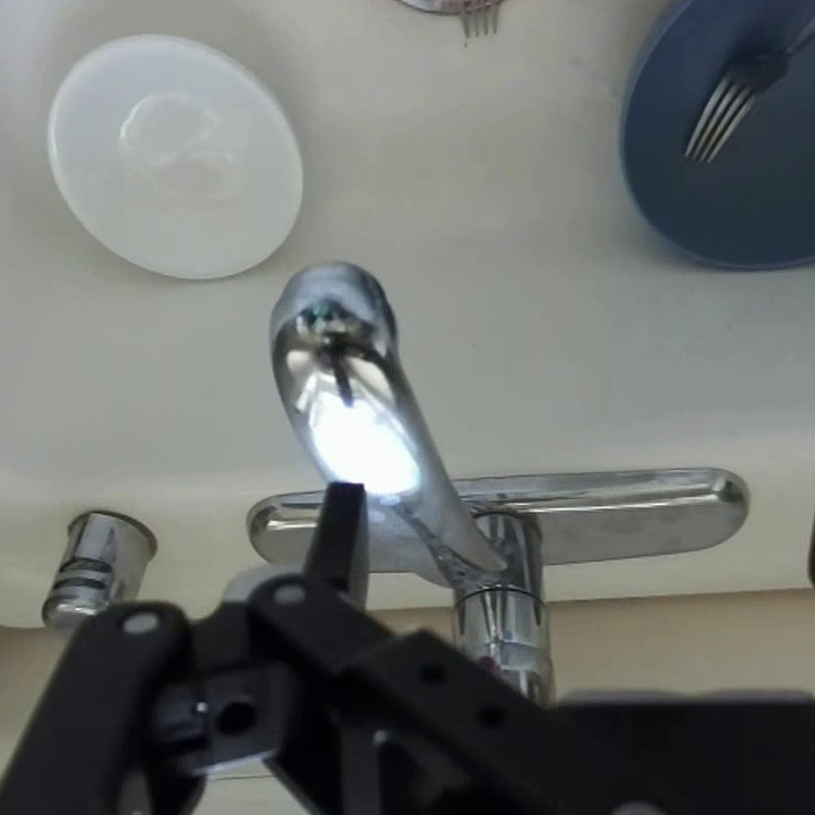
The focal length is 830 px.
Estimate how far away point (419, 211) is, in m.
0.504
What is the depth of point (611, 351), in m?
0.447
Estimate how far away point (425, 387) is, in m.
0.441
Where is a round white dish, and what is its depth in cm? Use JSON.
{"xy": [177, 159], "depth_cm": 46.2}
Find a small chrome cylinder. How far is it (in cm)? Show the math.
Pixel: (100, 567)
Endpoints: (60, 563), (138, 589)
Span in the image = sqrt((138 - 60)**2 + (589 - 563)**2) = 82 px
Physical span ~ 4.0 cm
Distance = focal length * physical span / span in the image = 830 * 4.0 / 82 = 40.5 cm
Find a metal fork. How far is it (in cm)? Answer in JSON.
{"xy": [731, 109], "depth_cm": 43.2}
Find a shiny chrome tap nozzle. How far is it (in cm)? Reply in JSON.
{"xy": [358, 386], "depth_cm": 17.0}
